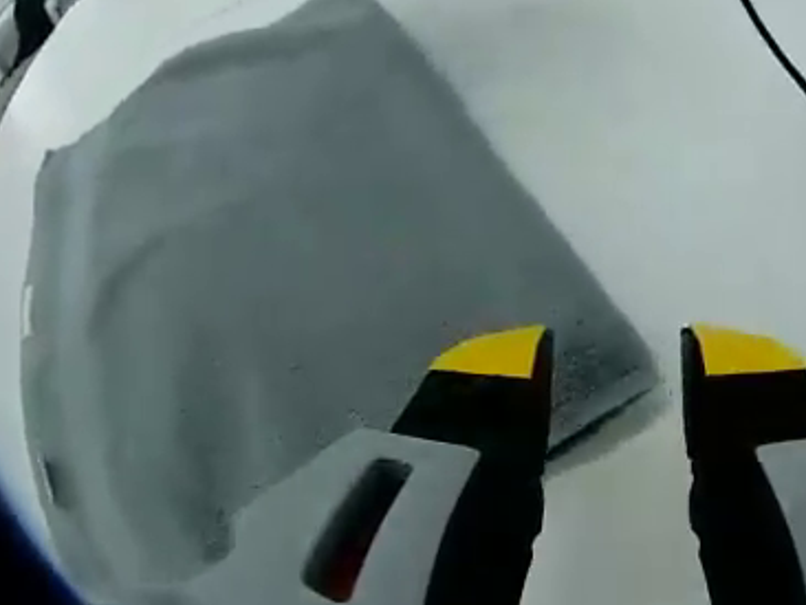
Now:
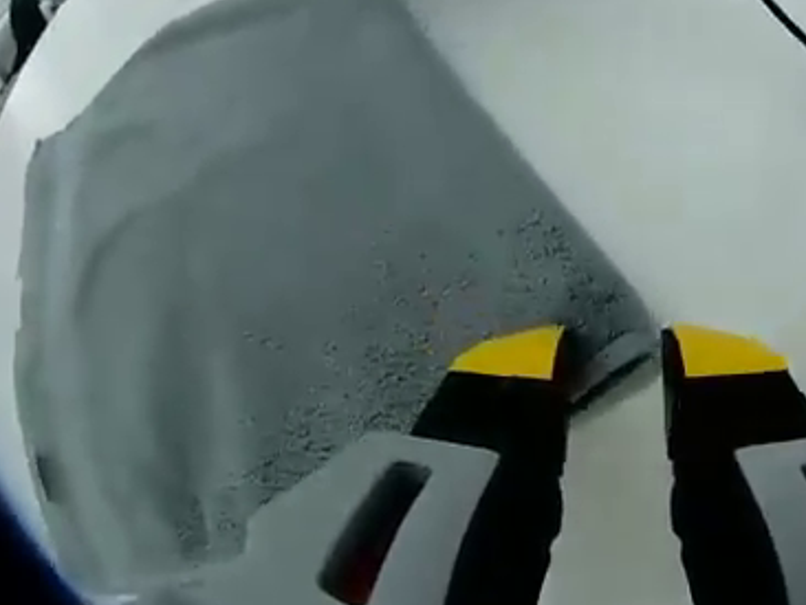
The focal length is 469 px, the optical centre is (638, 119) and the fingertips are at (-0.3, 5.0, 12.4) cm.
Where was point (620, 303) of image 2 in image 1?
[621, 343]
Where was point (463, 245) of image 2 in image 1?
[472, 284]
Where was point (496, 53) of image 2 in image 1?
[507, 98]
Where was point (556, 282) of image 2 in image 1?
[560, 318]
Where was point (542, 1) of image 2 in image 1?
[553, 51]
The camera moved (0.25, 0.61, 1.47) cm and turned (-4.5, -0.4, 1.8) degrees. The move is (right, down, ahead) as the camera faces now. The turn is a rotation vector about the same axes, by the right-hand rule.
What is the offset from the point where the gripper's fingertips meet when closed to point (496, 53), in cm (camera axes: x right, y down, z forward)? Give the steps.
In image 1: (507, 98)
Lens distortion: too large to triangulate
Depth by eye: about 21.0 cm
Right of the camera: about -6.6 cm
Down from the camera: about -3.0 cm
From the fingertips = (right, down, depth) - fingertips = (-6.6, -3.0, 21.0) - (-0.3, 5.0, 12.4) = (-6.3, -8.0, 8.6) cm
Would closing now pinch that exact spot? no
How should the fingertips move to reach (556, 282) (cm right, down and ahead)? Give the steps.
In image 1: (560, 318)
Lens distortion: large, but it has little effect on this depth
With the camera's turn undone = (560, 318) rotated by (4.5, 0.4, -1.8) degrees = (571, 278)
Shift in x = 571 - 556 = 15 px
Pixels from centre = 571 - 638 = -67 px
Depth = (focal length * move right - pixels from centre * move ahead) / shift = (469 * 0.25 - (-67) * 1.47) / 15 = (117.25 - (-98.49)) / 15 = 215.74 / 15 = 14.4 cm
Right of the camera: about -2.7 cm
Down from the camera: about 5.3 cm
From the fingertips = (right, down, depth) - fingertips = (-2.7, 5.3, 14.4) - (-0.3, 5.0, 12.4) = (-2.4, 0.3, 2.0) cm
Would closing now pinch that exact spot? no
